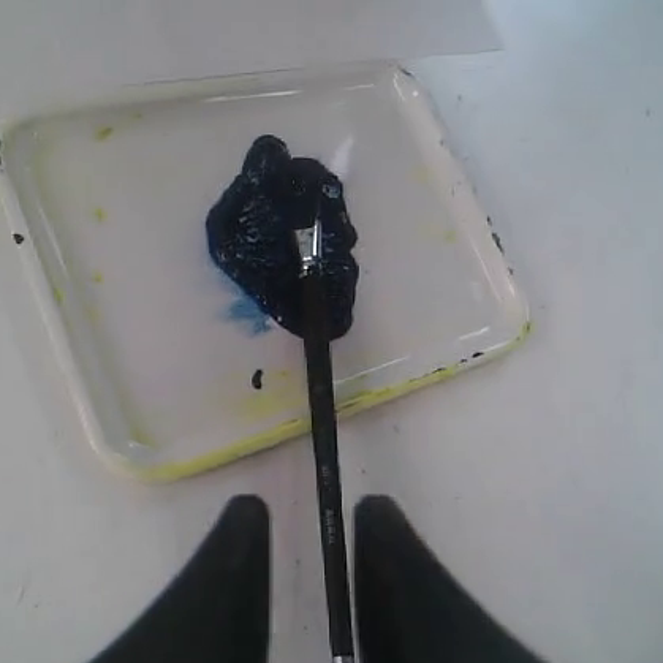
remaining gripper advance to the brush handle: 0.267 m
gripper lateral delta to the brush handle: 0.005 m right
